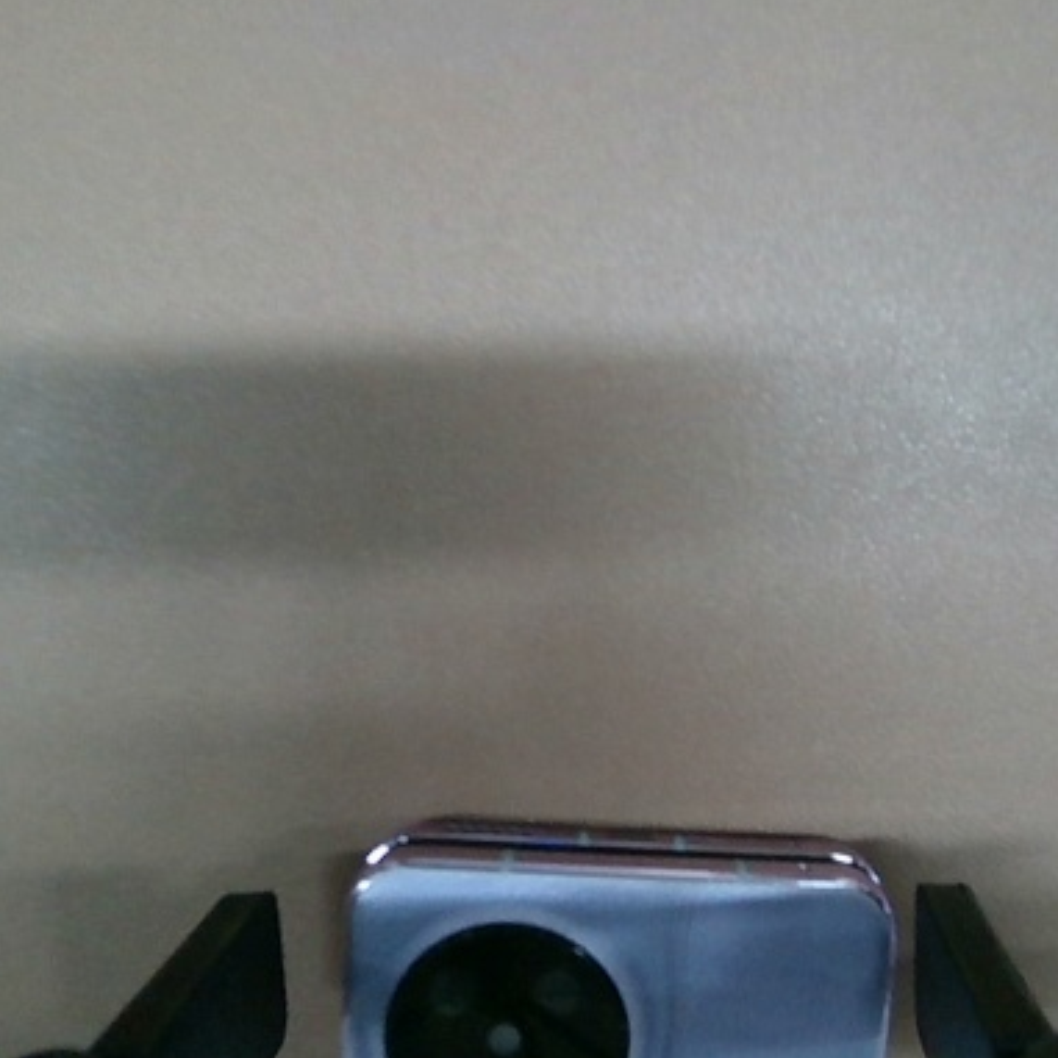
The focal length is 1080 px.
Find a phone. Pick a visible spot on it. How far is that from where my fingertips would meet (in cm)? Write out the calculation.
Where the fingertips would meet: pixel (599, 906), depth ≈ 16.4 cm
Phone: pixel (587, 998), depth ≈ 14.6 cm
Ahead = object depth - fingertip depth = 14.6 - 16.4 = -1.8 cm
Right of the fingertips ≈ -0.1 cm
Down from the fingertips ≈ 0.6 cm
Distance = √(ahead² + right² + down²) = √((-1.8)² + (-0.1)² + 0.6²) = 1.9 cm
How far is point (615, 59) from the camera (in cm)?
14.6
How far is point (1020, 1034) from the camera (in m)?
0.113
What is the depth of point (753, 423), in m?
0.150
